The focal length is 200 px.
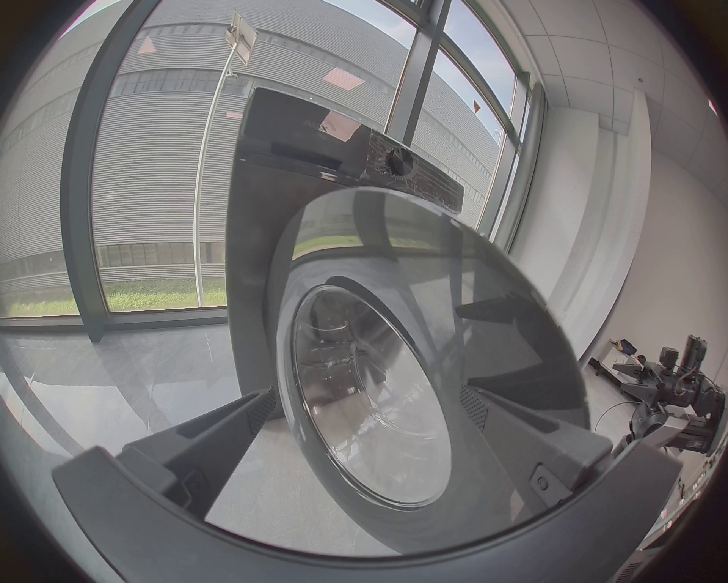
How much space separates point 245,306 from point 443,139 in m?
1.508

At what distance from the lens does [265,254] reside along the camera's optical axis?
31.5 centimetres

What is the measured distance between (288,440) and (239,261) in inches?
22.42

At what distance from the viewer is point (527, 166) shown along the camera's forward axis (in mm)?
1543

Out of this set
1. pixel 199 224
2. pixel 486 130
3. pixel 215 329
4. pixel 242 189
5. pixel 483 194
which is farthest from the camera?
pixel 483 194

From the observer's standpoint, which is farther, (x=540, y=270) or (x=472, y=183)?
(x=540, y=270)

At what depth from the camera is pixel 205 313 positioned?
0.833m

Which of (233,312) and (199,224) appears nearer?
(233,312)

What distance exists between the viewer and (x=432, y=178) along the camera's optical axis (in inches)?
16.92

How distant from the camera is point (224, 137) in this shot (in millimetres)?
572

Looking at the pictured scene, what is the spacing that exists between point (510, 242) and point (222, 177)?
2671 mm

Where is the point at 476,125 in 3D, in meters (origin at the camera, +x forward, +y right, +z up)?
(1.186, 0.939, 1.381)

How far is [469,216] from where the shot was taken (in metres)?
1.702

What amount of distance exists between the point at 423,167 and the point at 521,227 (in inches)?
91.75

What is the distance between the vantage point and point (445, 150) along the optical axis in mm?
1135

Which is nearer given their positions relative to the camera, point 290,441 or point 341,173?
point 341,173

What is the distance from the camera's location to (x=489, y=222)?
1868 mm

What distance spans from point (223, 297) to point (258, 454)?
77.3 centimetres

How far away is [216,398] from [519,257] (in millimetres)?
2892

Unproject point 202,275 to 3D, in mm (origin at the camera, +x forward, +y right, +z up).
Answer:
(791, -779, 78)

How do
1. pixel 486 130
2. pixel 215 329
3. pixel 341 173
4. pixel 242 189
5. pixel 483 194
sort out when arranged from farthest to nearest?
1. pixel 483 194
2. pixel 486 130
3. pixel 215 329
4. pixel 341 173
5. pixel 242 189

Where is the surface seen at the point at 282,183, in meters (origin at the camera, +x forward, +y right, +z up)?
(0.273, -0.126, 0.169)

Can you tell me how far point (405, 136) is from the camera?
0.851 meters
